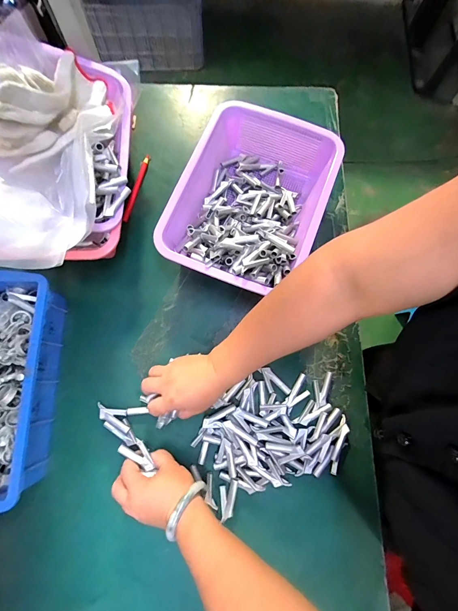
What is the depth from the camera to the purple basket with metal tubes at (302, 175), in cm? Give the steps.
Edges: (281, 112), (215, 278)
Real size across the line of sight ≈ 29.7 cm
Apparent size = √((281 - 215)² + (278 - 112)²) = 179 px
Focal length ≈ 300 px
Distance = focal length · real size / apparent size = 300 · 29.7 / 179 = 49.8 cm
